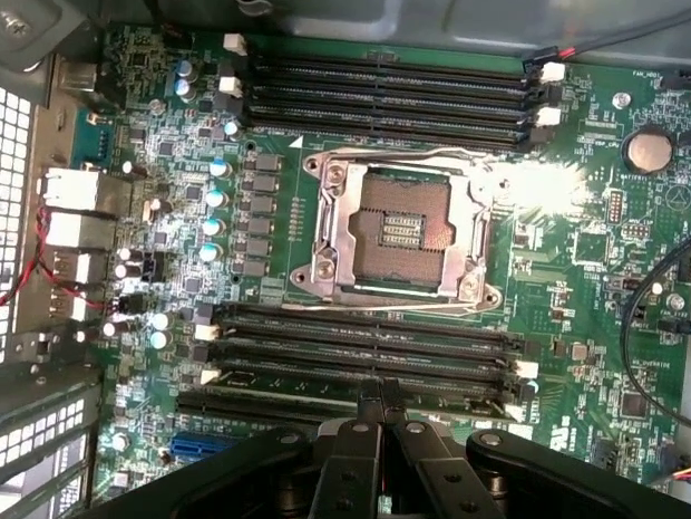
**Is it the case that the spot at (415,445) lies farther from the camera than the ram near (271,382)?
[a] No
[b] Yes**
[a] No

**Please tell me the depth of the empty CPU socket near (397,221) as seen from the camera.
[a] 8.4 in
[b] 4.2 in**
[a] 8.4 in

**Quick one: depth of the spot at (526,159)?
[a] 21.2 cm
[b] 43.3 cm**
[a] 21.2 cm

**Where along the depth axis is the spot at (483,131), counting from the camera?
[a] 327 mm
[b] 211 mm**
[b] 211 mm

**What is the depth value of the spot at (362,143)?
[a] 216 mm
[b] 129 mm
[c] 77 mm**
[a] 216 mm

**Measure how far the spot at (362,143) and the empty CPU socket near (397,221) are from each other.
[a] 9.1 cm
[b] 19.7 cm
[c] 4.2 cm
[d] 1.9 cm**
[c] 4.2 cm

